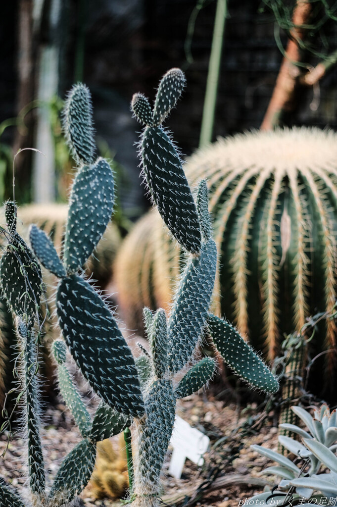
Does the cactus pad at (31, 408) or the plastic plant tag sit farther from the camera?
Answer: plastic plant tag
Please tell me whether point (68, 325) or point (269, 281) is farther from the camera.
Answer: point (269, 281)
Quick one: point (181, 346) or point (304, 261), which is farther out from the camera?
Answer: point (304, 261)
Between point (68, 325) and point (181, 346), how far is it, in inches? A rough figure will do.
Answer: 7
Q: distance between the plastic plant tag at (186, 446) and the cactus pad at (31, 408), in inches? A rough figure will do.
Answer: 11
